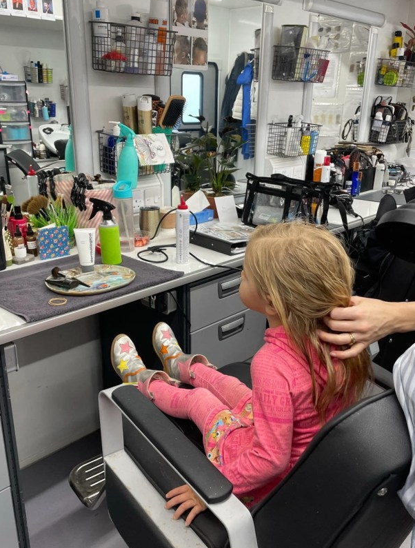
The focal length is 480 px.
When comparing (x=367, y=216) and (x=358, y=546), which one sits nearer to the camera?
(x=358, y=546)

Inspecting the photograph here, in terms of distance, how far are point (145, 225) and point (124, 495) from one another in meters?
1.28

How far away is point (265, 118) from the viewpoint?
9.32 ft

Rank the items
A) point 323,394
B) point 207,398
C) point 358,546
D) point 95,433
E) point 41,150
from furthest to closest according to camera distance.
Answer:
1. point 95,433
2. point 41,150
3. point 207,398
4. point 323,394
5. point 358,546

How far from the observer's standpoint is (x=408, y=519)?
0.81 meters

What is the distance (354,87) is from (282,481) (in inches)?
133

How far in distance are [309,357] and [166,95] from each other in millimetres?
1657

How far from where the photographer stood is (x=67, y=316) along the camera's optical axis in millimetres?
1378

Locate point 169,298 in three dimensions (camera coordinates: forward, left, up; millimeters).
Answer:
(1796, 141, -91)

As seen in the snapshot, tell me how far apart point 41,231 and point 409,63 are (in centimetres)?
325

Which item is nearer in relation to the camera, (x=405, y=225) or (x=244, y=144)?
(x=405, y=225)

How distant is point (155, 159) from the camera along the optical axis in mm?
2184

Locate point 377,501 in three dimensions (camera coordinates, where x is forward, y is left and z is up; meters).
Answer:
(0.66, -0.24, -0.32)

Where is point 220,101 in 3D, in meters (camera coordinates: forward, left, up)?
(2.68, -0.07, 0.95)

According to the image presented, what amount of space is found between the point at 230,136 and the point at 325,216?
801 millimetres

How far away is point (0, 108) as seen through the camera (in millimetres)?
1823

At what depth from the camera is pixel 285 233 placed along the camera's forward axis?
107cm

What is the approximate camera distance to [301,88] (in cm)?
302

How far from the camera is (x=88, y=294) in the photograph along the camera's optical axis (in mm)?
1497

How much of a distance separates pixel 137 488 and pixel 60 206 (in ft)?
3.91

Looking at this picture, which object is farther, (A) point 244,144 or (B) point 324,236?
(A) point 244,144

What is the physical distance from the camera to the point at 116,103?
2.11m

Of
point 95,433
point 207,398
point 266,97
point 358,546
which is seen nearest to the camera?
point 358,546
